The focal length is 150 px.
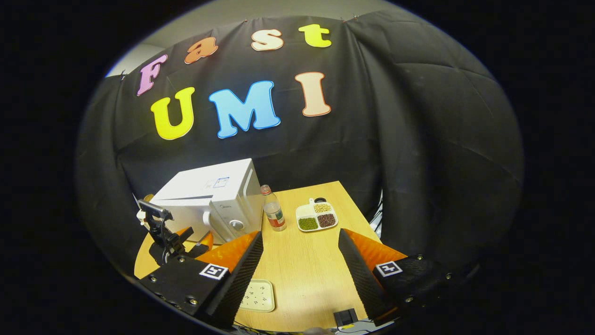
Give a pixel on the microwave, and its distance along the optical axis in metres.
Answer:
(218, 200), 0.372 metres

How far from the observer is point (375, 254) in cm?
8.5

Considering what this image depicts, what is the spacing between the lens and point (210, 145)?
0.730m

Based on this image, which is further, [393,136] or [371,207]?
[371,207]

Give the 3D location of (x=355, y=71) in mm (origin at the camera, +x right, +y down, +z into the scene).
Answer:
(345, -657, 684)

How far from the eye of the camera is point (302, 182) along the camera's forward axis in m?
0.882

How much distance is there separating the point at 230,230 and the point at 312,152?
606 millimetres

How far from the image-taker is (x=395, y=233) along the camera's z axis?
709 millimetres

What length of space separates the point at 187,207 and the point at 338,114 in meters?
0.857

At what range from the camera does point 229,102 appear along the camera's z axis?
67.7 cm

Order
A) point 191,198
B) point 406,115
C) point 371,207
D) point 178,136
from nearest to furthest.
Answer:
point 191,198
point 406,115
point 178,136
point 371,207

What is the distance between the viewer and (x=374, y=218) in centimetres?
99.9

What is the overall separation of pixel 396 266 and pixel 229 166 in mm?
661

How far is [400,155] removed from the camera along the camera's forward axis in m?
0.623

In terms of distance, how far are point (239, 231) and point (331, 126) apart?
72.2 centimetres

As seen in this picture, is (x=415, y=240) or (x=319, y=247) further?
(x=415, y=240)

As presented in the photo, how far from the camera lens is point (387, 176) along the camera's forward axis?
2.371 ft

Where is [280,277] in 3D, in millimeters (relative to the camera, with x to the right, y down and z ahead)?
(-50, 365, 331)
